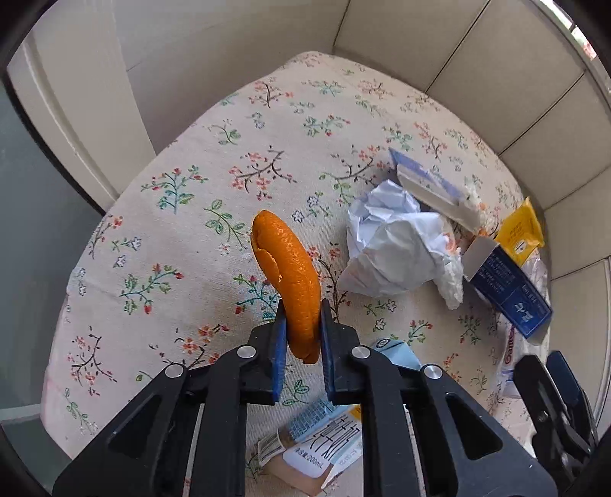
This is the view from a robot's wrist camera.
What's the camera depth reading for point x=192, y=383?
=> ~62 mm
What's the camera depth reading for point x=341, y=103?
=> ~235 mm
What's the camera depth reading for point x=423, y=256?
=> ~124 mm
